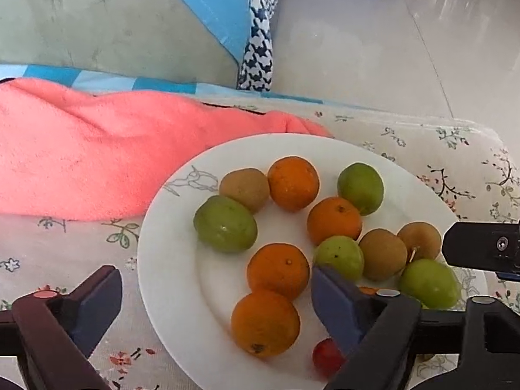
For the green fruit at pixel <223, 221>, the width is 3.5 cm.
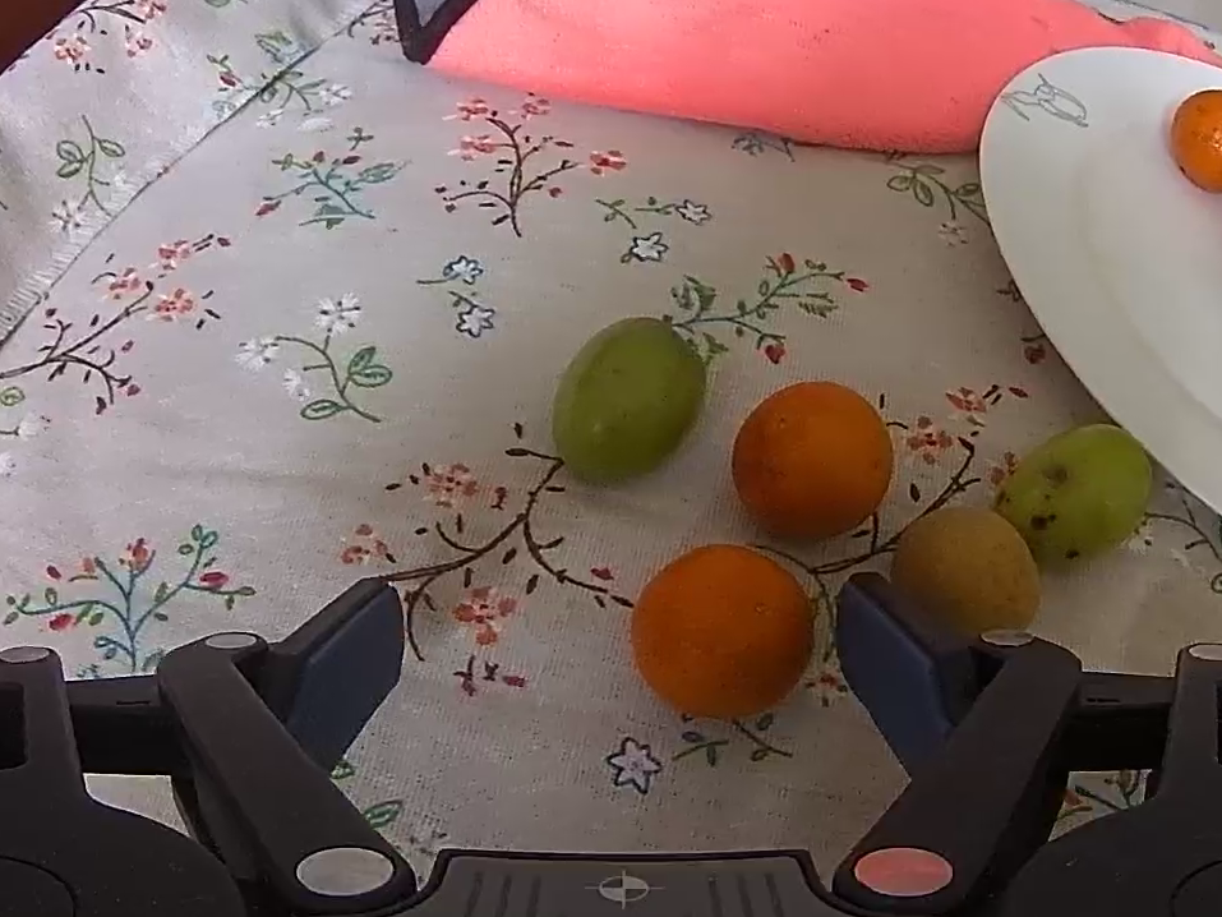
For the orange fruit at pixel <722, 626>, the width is 3.1 cm.
